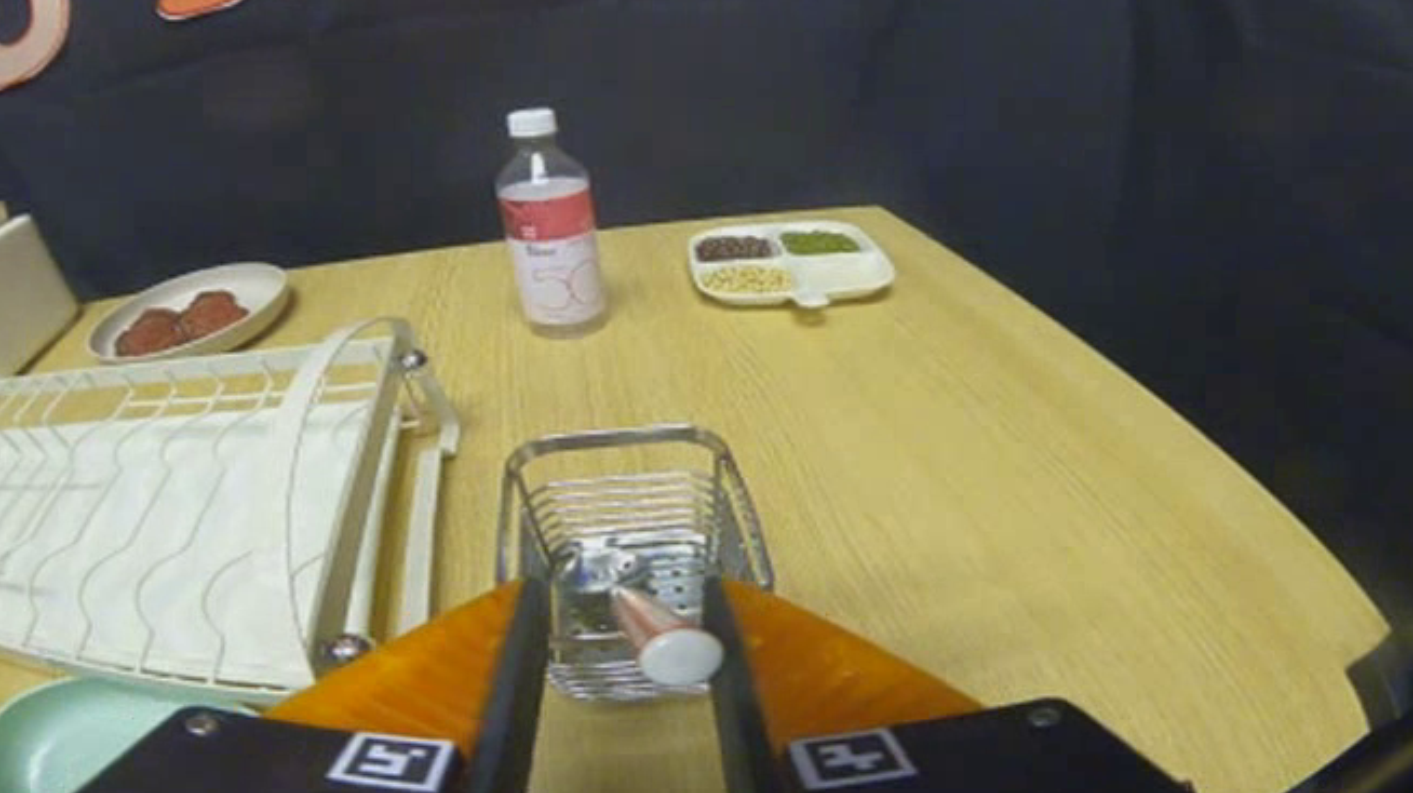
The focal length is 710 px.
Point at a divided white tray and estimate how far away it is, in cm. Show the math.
Pixel: (791, 262)
Edges: (688, 265), (893, 265)
Apparent size = 893 - 688 = 205 px
Physical size ~ 16.3 cm
Distance = focal length * physical size / apparent size = 710 * 16.3 / 205 = 56.5 cm
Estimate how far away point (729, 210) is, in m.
0.71
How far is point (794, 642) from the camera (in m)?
0.11
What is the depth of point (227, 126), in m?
0.62
